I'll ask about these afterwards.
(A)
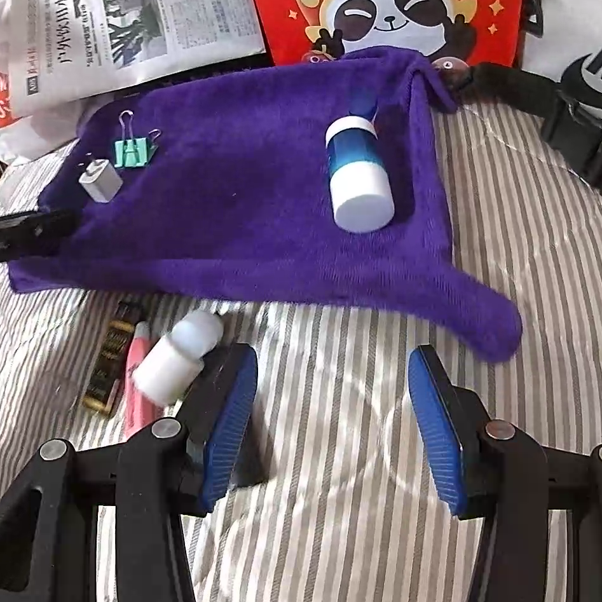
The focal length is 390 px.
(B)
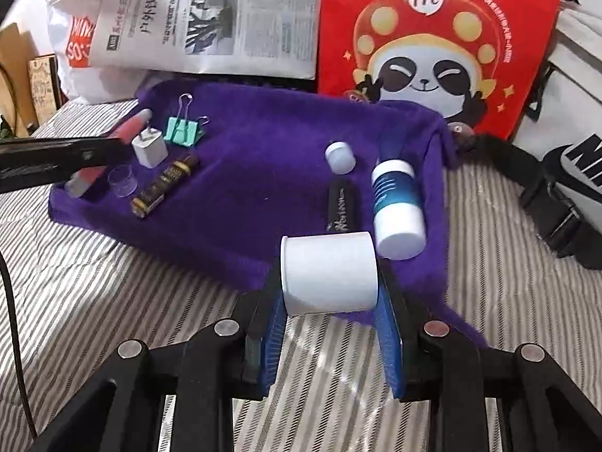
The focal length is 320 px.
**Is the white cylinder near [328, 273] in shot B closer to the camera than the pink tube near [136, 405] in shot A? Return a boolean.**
True

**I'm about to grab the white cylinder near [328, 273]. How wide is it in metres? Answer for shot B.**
0.031 m

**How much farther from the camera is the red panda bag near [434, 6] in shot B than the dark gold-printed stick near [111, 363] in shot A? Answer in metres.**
0.043 m

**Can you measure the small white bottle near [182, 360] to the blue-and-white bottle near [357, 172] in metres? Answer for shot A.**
0.143 m

